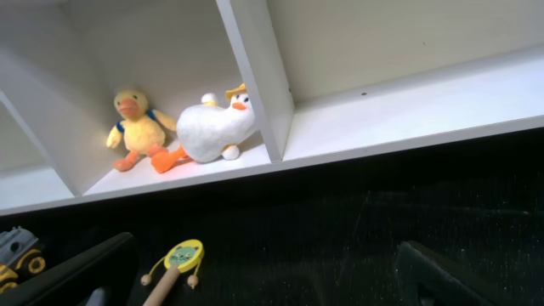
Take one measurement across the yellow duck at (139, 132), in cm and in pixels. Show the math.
True span: about 8.6 cm
Edges: (113, 128), (164, 137)
Span in the image = sqrt((164 - 113)^2 + (137 - 128)^2) = 52 px
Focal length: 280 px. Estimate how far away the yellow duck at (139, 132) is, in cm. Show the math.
Distance = focal length * true span / span in the image = 280 * 8.6 / 52 = 46.3 cm
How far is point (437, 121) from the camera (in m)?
0.293
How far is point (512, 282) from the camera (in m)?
0.222
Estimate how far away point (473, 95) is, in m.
0.321
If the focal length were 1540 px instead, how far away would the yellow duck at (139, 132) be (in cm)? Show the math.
Distance = focal length * true span / span in the image = 1540 * 8.6 / 52 = 254.7 cm
